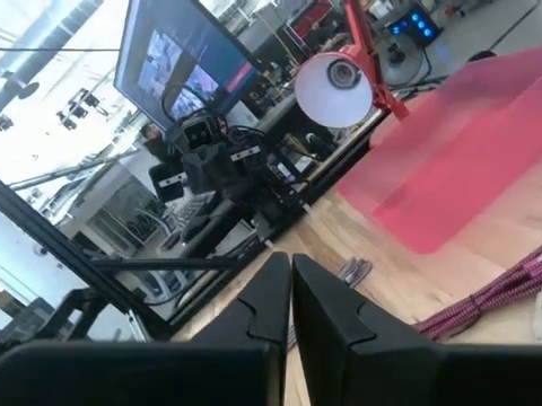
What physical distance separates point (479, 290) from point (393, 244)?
0.472ft

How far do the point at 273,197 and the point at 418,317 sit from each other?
474mm

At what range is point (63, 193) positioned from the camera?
4276mm

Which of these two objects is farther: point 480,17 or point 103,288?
point 480,17

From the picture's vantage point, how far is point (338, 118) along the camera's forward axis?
60.1 centimetres

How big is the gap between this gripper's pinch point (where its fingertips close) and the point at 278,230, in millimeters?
655

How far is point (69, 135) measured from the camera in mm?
4217

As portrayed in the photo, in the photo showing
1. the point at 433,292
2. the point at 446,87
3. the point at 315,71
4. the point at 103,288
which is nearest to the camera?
the point at 433,292

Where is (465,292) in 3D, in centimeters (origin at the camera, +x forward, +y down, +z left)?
(32.3, 7.8, -16.8)

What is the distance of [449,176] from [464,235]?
63 mm

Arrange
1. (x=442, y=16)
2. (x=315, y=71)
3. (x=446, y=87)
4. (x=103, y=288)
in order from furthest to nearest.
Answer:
(x=442, y=16) → (x=103, y=288) → (x=315, y=71) → (x=446, y=87)

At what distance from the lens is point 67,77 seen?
13.425ft

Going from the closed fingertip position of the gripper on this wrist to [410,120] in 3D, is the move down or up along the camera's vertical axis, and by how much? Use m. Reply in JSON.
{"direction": "up", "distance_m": 0.138}

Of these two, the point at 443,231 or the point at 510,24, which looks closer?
the point at 443,231

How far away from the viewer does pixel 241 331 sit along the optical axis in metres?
0.062

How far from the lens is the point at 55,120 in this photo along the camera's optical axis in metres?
4.136

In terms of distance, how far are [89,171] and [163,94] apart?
354.9 cm

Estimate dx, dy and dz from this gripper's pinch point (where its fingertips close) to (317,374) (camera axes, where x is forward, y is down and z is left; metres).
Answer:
(-0.032, 0.017, -0.004)

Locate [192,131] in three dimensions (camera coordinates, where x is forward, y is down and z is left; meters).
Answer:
(0.605, -0.119, 0.131)

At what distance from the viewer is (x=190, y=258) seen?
77.5 cm

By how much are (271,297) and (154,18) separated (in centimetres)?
119.2

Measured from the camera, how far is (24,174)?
408.0cm

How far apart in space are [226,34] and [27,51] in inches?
153.63

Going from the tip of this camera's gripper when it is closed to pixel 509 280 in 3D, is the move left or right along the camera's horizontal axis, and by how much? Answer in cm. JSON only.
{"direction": "right", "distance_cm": 17.5}

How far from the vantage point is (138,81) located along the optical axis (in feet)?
4.299

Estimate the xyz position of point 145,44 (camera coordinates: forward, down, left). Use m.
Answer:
(1.160, -0.508, 0.404)

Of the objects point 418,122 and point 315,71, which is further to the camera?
point 315,71
